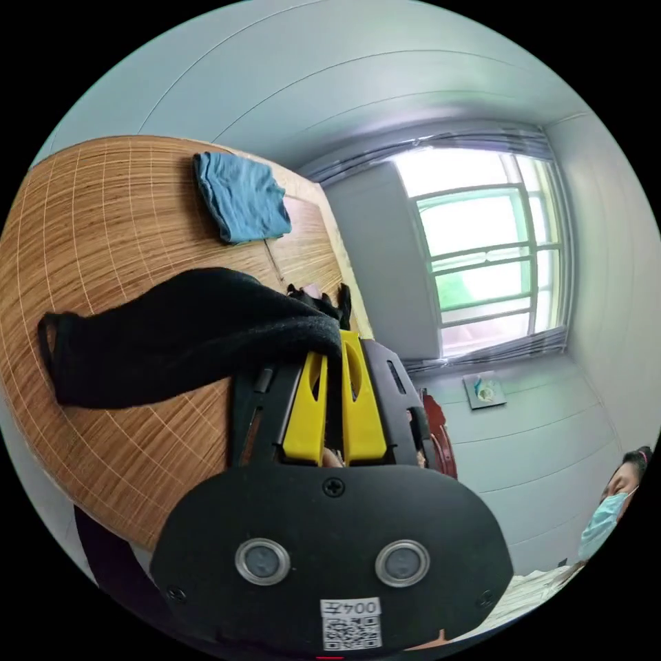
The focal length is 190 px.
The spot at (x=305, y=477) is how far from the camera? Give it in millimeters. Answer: approximately 49 millimeters
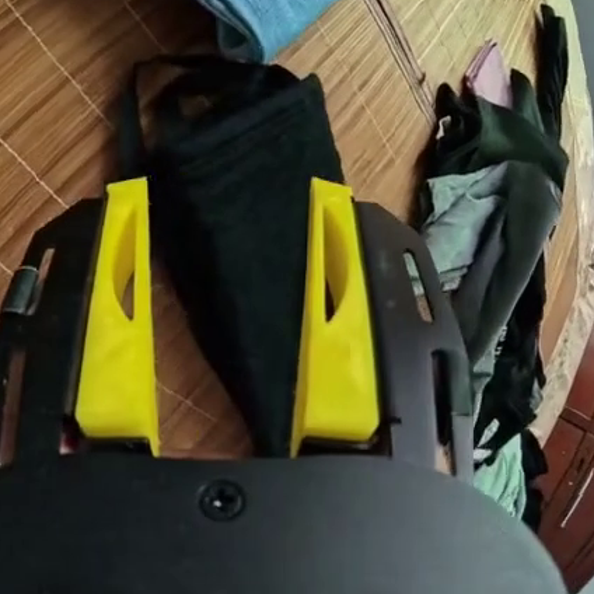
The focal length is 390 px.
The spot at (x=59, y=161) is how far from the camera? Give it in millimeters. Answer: approximately 213 millimeters
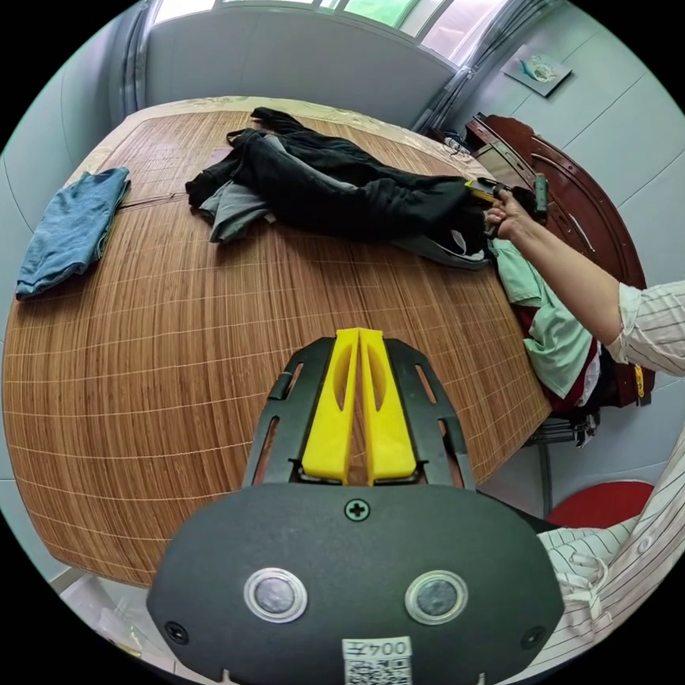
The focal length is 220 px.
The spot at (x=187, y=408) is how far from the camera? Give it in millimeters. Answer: approximately 306 millimeters
